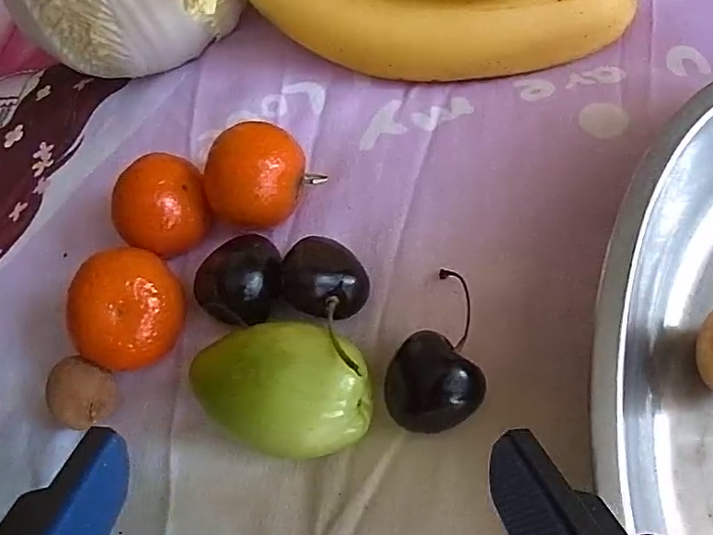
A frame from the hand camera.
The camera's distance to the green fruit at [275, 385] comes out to 5.8 inches.
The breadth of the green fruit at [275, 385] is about 2.0 inches.
